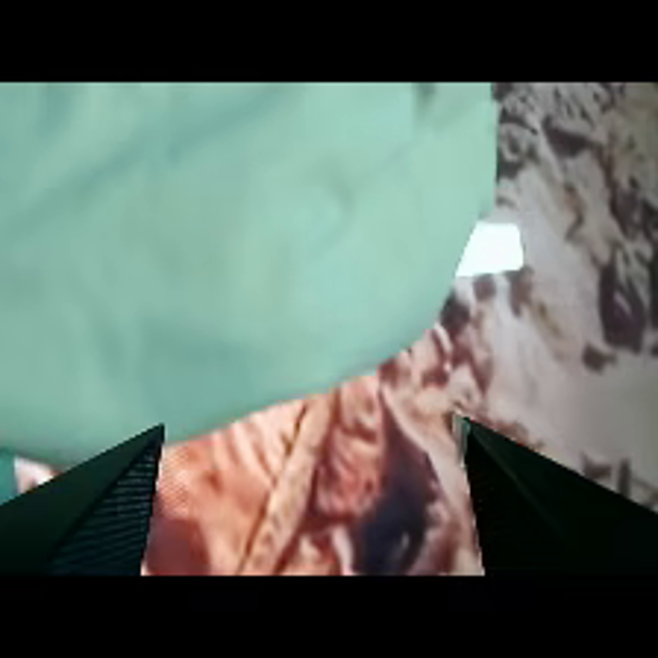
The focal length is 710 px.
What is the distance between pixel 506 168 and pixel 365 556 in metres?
0.184

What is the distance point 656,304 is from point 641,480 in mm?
83

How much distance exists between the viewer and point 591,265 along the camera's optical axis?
12.99 inches

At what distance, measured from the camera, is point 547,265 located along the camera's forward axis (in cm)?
32.4

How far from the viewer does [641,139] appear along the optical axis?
1.126 ft

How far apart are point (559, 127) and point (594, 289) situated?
78mm

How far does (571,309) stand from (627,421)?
0.192 ft

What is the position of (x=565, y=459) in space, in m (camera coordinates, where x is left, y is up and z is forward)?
(-0.116, -0.054, 0.318)

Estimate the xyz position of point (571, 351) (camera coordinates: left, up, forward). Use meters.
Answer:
(-0.121, -0.005, 0.323)

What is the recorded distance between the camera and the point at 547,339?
0.321m

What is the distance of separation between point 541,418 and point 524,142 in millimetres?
128

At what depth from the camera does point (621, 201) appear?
0.337m

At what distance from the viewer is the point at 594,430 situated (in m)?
0.323

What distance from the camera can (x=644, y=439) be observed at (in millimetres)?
329

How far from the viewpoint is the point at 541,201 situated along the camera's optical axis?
1.072 feet

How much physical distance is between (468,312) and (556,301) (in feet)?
0.147

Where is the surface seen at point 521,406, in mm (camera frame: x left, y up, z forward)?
(-96, -30, 314)

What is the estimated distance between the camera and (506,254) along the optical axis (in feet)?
1.049
